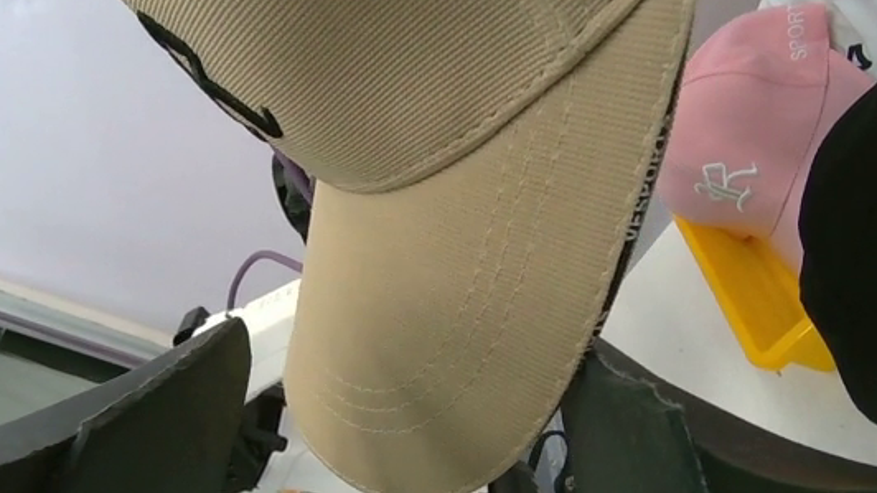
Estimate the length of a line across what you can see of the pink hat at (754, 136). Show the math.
True size ≈ 17.3 cm
Endpoints: (719, 226), (807, 4)
Size in the image = √((807 - 719)² + (226 - 4)²) = 239 px
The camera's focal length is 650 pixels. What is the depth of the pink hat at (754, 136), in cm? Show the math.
Distance = focal length · true size / size in the image = 650 · 17.3 / 239 = 47.1 cm
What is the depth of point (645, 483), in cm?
8.8
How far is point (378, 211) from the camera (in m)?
0.14
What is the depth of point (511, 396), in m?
0.12
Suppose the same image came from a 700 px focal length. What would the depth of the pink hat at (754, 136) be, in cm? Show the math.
Distance = focal length · true size / size in the image = 700 · 17.3 / 239 = 50.7 cm
